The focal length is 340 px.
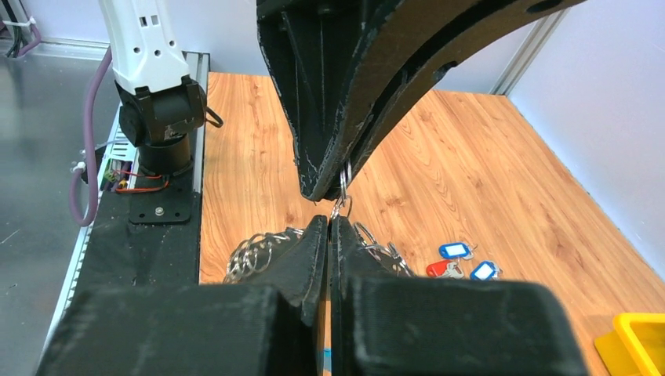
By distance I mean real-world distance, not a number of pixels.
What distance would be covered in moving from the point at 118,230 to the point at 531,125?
84.0 centimetres

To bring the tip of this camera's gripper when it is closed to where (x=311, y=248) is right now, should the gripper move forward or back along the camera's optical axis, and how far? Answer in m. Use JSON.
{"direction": "back", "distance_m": 0.045}

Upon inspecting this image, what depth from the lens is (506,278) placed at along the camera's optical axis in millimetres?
478

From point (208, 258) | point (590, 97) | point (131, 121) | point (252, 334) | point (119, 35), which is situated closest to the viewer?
point (252, 334)

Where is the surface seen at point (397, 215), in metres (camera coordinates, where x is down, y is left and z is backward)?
(0.045, -0.104, -0.509)

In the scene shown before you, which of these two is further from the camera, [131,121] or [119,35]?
[131,121]

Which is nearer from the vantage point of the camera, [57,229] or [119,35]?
[119,35]

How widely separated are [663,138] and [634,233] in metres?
0.171

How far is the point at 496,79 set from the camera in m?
0.859

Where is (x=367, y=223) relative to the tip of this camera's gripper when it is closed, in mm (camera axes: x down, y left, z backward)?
(36, -61, -339)

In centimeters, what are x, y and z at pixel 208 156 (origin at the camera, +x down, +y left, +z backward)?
(-4.5, 18.2, -50.6)

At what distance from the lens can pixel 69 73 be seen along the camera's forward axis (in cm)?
55.4

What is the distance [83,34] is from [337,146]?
2.311ft

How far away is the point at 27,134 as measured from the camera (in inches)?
18.04

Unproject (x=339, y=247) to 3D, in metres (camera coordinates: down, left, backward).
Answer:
(0.019, -0.003, -0.104)

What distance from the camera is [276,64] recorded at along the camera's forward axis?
13.5 centimetres

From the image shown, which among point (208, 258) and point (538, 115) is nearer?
point (208, 258)

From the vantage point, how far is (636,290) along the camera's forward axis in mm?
517

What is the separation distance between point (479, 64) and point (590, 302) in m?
0.570

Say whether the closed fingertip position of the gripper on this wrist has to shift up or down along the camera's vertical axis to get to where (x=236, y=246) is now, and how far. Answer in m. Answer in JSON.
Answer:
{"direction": "down", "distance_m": 0.057}

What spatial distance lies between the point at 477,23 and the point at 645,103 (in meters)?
0.725

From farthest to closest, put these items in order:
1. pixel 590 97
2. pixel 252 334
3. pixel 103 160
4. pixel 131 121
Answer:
pixel 590 97
pixel 103 160
pixel 131 121
pixel 252 334

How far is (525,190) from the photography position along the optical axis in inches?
24.28

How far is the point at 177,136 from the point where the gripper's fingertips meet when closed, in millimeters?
312

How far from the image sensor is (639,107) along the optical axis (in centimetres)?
59.2

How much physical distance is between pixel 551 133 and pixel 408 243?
515 mm

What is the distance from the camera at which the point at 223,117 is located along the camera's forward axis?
0.570 metres
